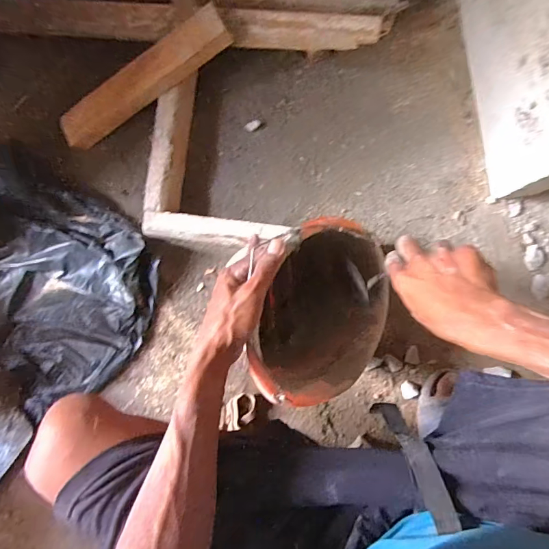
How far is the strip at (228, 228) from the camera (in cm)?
61.8
